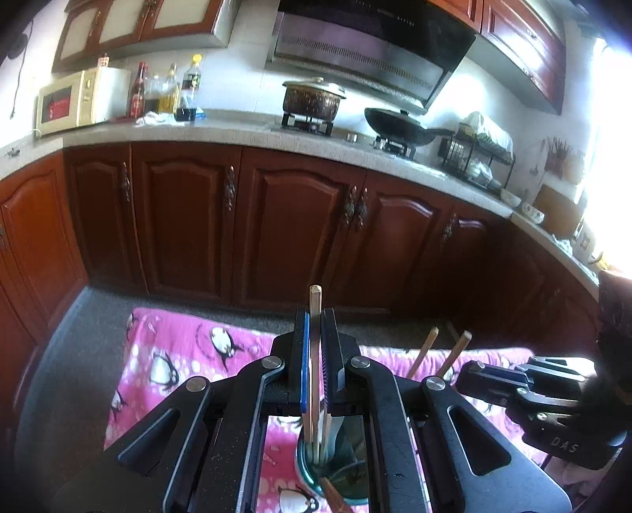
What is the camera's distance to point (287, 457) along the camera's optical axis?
0.785 feet

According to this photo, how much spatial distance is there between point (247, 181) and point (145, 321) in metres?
0.537

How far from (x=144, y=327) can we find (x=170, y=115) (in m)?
0.802

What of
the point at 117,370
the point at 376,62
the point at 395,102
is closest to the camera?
the point at 117,370

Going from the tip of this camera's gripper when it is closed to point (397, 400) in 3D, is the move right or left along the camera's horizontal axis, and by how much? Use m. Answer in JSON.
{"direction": "right", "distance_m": 0.025}

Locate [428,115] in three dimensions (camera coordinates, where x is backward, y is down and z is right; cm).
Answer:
(-109.2, -80.8, 65.8)

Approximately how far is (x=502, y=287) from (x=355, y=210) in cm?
82.6

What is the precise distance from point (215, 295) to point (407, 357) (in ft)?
2.758

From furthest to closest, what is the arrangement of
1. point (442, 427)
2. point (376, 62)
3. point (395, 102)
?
point (395, 102)
point (376, 62)
point (442, 427)

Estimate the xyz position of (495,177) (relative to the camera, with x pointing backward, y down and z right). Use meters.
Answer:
(-1.217, -0.539, 1.222)

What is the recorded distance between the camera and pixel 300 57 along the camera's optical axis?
0.864m

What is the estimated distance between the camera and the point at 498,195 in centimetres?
113.9

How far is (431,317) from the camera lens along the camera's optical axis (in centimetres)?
122.1

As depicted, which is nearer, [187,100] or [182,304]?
[187,100]

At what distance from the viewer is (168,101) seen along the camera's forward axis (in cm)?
71.7

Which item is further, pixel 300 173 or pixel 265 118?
pixel 265 118

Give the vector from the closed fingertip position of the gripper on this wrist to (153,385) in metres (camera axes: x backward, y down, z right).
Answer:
(-0.119, 0.142, -0.220)

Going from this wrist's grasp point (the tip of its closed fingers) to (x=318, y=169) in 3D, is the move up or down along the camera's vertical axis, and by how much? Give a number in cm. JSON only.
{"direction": "up", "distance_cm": 31.0}

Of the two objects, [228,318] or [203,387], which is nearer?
[203,387]

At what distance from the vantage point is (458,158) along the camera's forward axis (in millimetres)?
1143

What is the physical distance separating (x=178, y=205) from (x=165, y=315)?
53.4cm

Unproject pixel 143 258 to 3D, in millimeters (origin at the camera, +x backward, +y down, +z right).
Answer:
(-824, 0, -690)

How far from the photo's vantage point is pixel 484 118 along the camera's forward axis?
3.079 feet

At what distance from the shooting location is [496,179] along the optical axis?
3.969 ft

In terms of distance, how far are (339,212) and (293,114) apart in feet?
1.493

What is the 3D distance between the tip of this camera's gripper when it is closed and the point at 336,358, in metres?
0.048

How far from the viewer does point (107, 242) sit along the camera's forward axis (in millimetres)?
750
